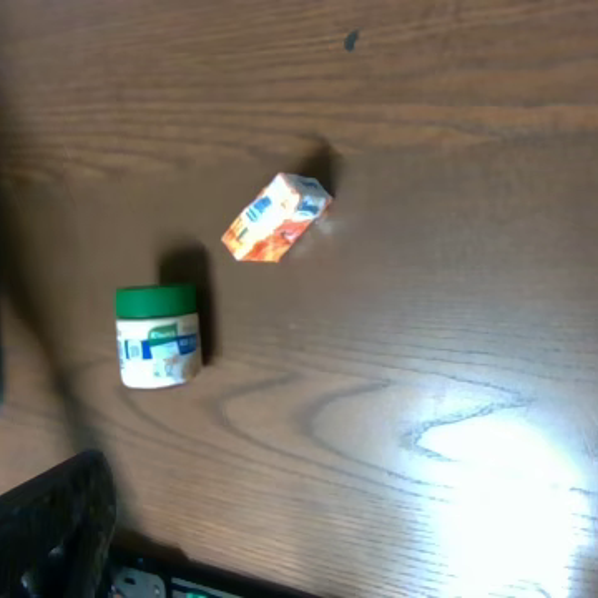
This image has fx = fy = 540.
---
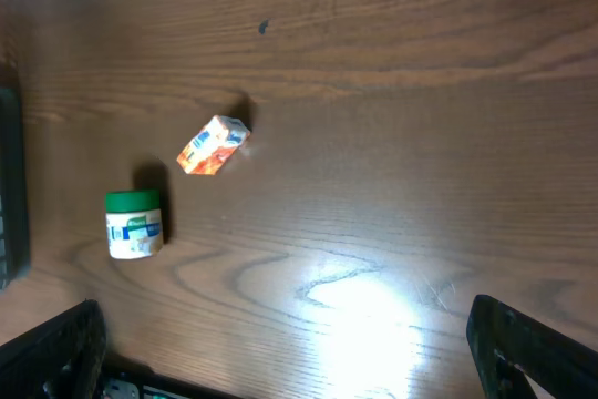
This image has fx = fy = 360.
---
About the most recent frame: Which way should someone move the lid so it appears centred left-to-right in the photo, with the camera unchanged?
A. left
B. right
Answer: B
